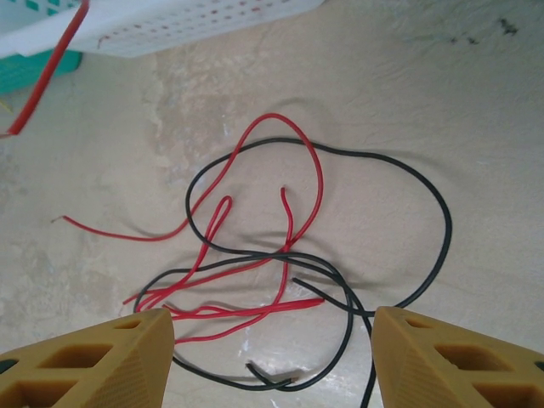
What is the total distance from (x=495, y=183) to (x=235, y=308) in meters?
0.18

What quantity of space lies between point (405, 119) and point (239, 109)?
11.9 cm

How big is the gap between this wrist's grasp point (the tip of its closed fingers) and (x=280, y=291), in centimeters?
13.9

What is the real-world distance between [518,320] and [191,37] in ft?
0.91

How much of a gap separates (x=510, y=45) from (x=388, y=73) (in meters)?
0.06

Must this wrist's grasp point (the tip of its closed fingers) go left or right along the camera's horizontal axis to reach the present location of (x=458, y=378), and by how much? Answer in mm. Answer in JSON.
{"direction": "right", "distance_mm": 32}

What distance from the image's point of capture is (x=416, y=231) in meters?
0.19

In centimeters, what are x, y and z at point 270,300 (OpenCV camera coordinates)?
(0.1, 6.9, 23.6)

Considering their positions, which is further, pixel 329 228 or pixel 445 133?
pixel 329 228

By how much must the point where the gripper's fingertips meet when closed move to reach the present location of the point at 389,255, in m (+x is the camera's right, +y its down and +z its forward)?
(0.071, -0.002, 0.106)

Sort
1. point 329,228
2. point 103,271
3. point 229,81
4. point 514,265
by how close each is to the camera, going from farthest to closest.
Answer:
1. point 103,271
2. point 229,81
3. point 329,228
4. point 514,265

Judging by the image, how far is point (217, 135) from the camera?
0.26 meters

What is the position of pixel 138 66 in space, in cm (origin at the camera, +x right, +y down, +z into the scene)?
(-12.0, -12.4, 30.4)

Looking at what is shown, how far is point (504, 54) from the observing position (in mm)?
175

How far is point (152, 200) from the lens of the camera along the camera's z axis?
0.29 meters

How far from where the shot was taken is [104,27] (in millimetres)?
172

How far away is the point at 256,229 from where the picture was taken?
9.54 inches

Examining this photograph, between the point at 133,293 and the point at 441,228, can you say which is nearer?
the point at 441,228

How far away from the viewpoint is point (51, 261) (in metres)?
0.36

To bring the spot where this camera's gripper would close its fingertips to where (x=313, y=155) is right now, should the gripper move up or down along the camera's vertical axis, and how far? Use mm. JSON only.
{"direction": "up", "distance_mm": 64}

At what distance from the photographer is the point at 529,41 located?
0.560ft

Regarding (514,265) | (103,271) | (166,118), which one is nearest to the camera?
(514,265)

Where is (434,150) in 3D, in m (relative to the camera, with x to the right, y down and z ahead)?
(0.094, -0.029, 0.190)

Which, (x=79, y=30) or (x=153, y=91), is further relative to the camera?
(x=153, y=91)

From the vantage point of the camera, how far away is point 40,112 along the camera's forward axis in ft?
1.24

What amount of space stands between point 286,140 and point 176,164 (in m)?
0.10

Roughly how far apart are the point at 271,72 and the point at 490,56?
0.13 meters
